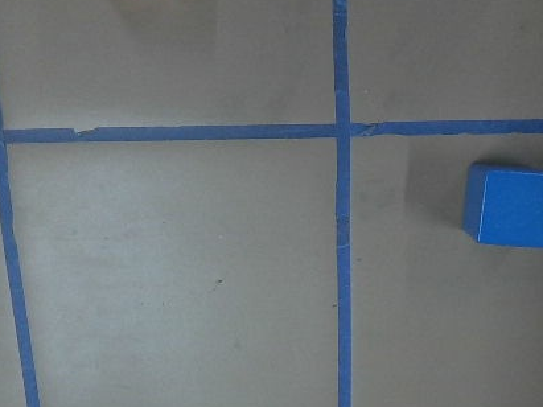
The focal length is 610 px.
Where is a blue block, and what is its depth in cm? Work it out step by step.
Pixel: (511, 200)
Edges: (506, 244), (515, 168)
Size in pixels = sqrt((515 - 506)^2 + (244 - 168)^2) = 77 px
Actual size ≈ 5.0 cm
Depth = focal length * actual size / size in pixels = 610 * 5.0 / 77 = 39.6 cm
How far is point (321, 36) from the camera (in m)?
0.42
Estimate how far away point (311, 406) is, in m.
0.49
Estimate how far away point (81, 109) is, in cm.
43.3
